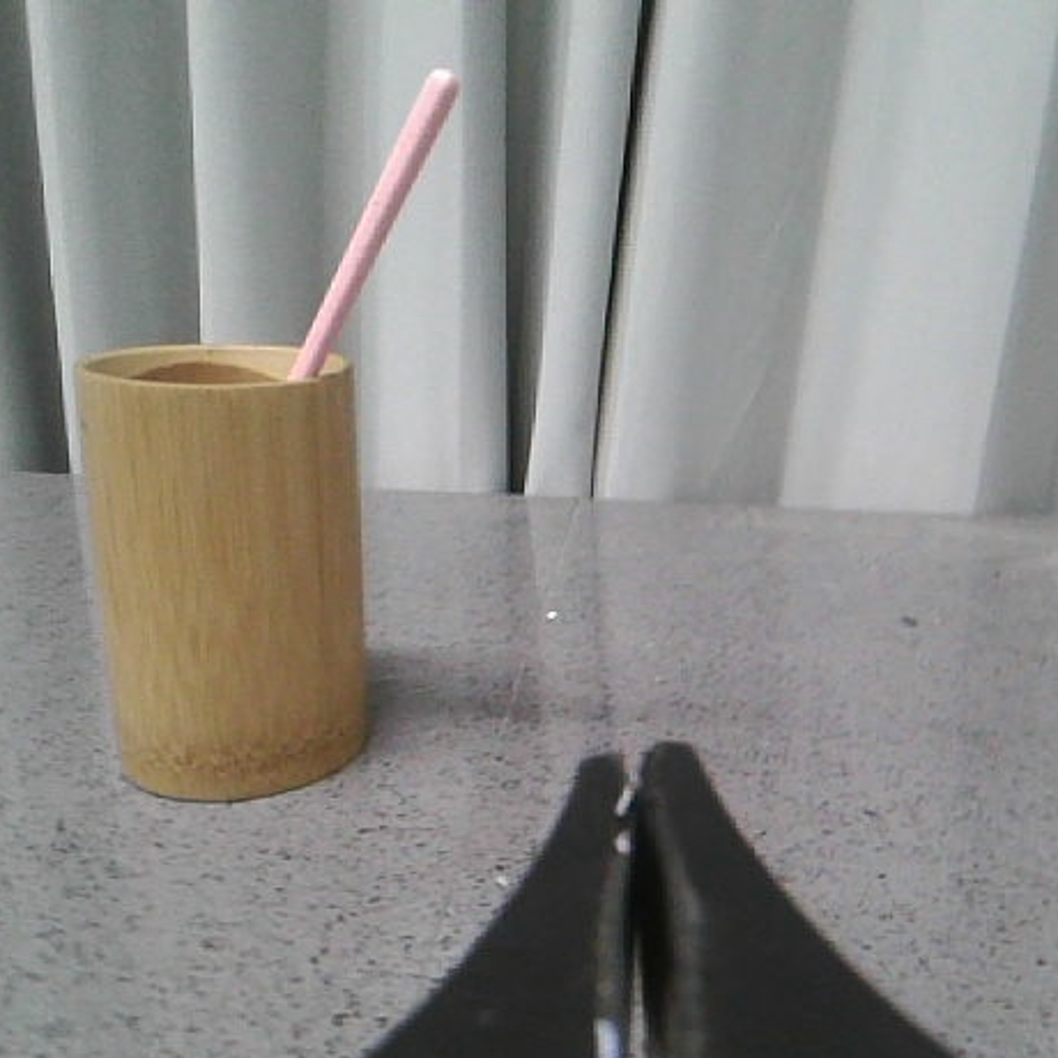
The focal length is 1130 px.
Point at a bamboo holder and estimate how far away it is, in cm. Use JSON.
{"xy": [219, 465], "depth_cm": 31.4}
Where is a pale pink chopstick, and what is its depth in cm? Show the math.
Location: (440, 90)
Opposite edges: (297, 379), (449, 71)
Apparent span = √((449 − 297)² + (379 − 71)²) = 343 px
Actual span ≈ 9.6 cm
Distance = focal length × actual span ÷ apparent span = 1130 × 9.6 ÷ 343 = 31.6 cm
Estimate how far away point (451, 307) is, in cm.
66.8
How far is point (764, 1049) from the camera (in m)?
0.07
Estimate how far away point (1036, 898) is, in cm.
31.5
